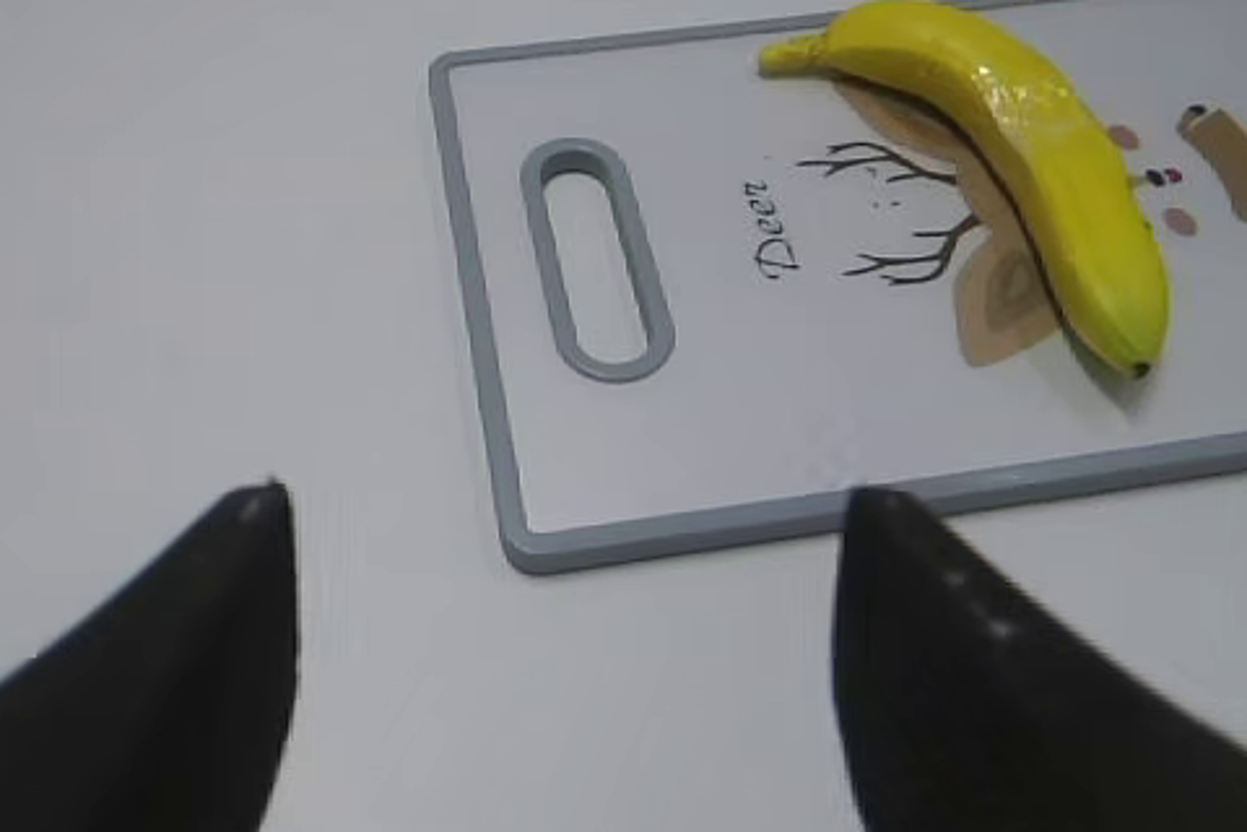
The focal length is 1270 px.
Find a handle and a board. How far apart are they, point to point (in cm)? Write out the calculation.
Handle: at (554, 159), depth ≈ 47.6 cm
Board: at (843, 308), depth ≈ 42.8 cm
Offset across the image ≈ 11.0 cm
Depth offset = 47.6 − 42.8 = 4.8 cm
Straight-line distance = √(offset across the image² + depth offset²) = √(11.0² + 4.8²) = 12.0 cm
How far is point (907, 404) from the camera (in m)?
0.402
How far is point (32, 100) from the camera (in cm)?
50.6
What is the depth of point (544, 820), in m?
0.327
